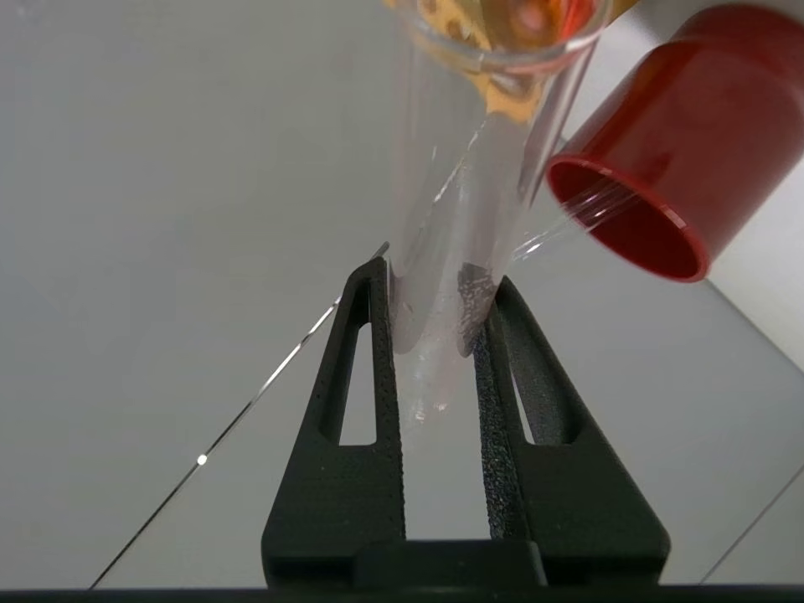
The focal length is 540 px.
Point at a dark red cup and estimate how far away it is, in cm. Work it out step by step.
Location: (693, 136)
Edges: (629, 74), (771, 190)
Span in the image = √((771 − 629)² + (190 − 74)²) = 183 px
True span ≈ 7.3 cm
Depth = focal length × true span ÷ span in the image = 540 × 7.3 ÷ 183 = 21.5 cm
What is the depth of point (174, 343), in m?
0.42
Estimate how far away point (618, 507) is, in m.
0.07
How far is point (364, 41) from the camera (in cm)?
40.7
